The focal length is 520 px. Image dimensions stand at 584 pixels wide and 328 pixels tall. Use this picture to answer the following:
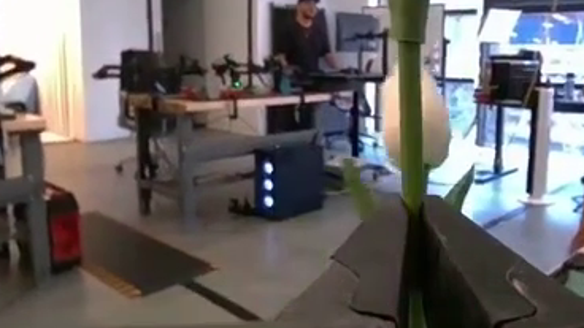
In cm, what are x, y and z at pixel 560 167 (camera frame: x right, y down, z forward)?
(223.9, 3.4, 402.7)

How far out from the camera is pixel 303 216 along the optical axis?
12.081ft

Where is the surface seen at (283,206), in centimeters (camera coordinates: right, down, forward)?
(-4.8, 29.0, 360.2)

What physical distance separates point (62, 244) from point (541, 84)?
3.332 m

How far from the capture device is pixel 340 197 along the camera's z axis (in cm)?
405.6

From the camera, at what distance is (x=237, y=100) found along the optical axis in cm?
343.8

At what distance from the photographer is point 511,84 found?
3.805 metres

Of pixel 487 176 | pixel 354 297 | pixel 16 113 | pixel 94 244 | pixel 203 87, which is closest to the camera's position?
pixel 354 297

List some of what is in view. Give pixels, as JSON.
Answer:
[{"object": "green tulip stem", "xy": [411, 80]}, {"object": "white bloom", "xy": [437, 127]}]

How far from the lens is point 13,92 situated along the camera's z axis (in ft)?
10.301

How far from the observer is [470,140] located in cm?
465.0

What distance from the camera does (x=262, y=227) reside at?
11.466 feet

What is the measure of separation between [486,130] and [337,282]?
489.5cm

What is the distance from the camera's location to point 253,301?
8.243ft

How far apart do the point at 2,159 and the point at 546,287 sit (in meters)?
3.025

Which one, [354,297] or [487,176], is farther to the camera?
[487,176]

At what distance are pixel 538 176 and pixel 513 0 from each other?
1.607 m
